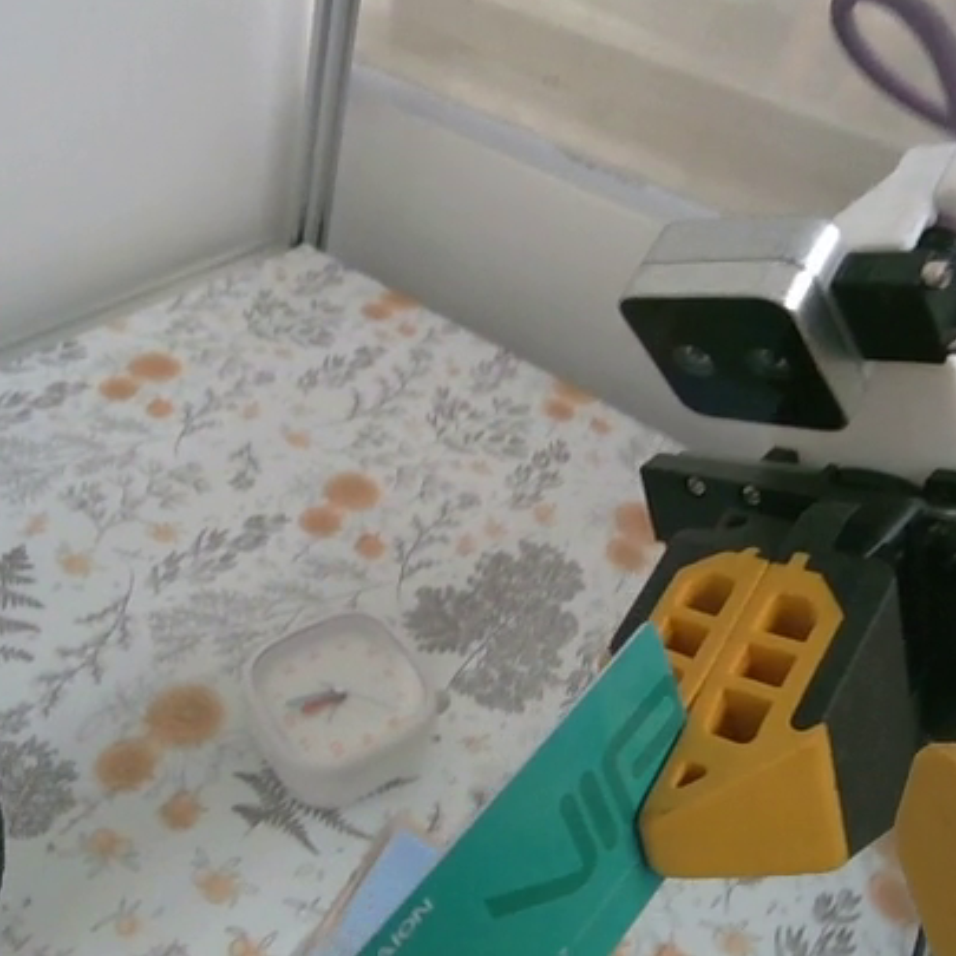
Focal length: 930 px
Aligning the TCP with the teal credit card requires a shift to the right.
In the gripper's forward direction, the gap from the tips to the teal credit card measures 3.7 cm.
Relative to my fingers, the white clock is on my left.
